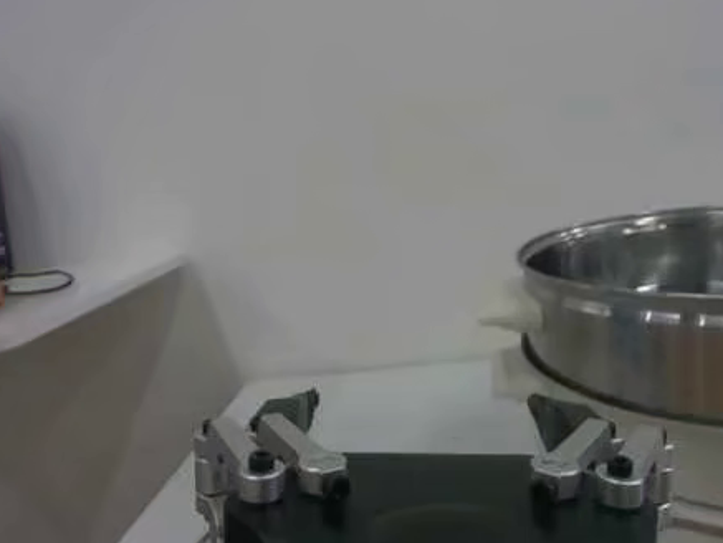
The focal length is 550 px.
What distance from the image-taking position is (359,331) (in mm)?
803

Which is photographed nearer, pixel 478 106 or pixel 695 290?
pixel 695 290

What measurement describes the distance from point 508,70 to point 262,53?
32.9 cm

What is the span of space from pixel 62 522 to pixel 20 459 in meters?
0.128

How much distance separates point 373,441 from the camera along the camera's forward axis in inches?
24.64

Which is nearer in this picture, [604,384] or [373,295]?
[604,384]

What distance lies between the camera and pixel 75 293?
2.062 feet

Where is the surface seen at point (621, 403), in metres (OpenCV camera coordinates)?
(0.153, 0.078, 0.310)

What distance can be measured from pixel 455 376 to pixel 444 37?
451 mm

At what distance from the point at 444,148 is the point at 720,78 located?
36.3 centimetres

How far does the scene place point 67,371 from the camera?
90.0cm

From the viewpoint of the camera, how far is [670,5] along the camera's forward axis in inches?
25.76

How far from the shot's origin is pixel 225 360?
2.790 feet

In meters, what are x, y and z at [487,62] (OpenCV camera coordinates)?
(0.165, -0.272, 0.702)

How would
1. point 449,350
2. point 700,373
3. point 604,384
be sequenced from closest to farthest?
point 700,373 < point 604,384 < point 449,350

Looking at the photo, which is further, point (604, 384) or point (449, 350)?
point (449, 350)

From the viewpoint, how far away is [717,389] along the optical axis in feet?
0.890

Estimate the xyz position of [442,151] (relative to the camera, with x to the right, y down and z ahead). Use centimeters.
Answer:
(11.1, -16.2, 73.4)

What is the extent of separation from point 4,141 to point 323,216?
0.484 metres

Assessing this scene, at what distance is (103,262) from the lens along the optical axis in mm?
808

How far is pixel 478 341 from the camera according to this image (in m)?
0.773

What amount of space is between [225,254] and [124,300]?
180 millimetres

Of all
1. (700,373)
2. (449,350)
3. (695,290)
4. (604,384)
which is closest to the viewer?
(700,373)
